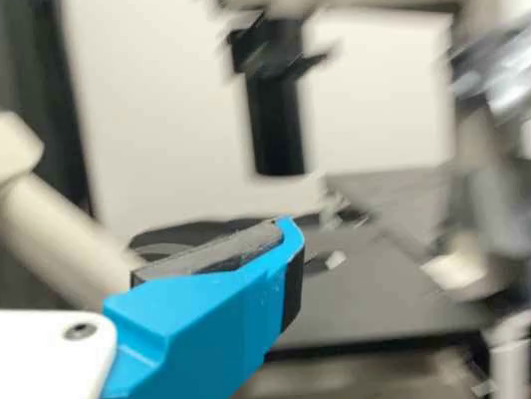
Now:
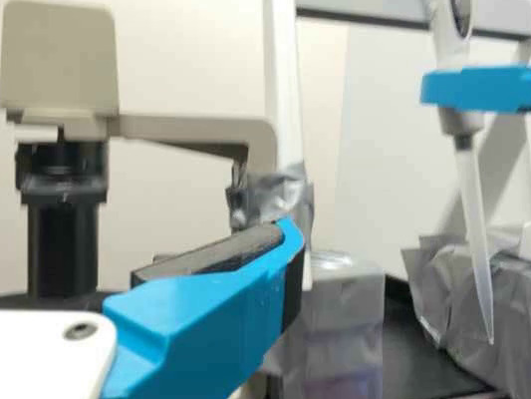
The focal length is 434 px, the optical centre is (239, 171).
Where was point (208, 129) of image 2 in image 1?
out of view
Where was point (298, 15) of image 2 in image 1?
out of view
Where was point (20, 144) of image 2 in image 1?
[225, 34]
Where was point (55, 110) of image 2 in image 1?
out of view
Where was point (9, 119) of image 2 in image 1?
[213, 9]
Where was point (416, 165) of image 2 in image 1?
out of view
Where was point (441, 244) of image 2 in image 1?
out of view
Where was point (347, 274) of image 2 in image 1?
out of view
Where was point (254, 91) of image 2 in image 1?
out of view
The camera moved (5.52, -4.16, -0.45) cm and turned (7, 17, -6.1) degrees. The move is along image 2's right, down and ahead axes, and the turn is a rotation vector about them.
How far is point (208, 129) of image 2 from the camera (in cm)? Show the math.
Same point in image 1: out of view, so can't triangulate
Depth by eye ≈ 31.2 cm
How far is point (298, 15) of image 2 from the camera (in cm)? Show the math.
Same point in image 1: out of view, so can't triangulate
Depth by eye ≈ 37.6 cm
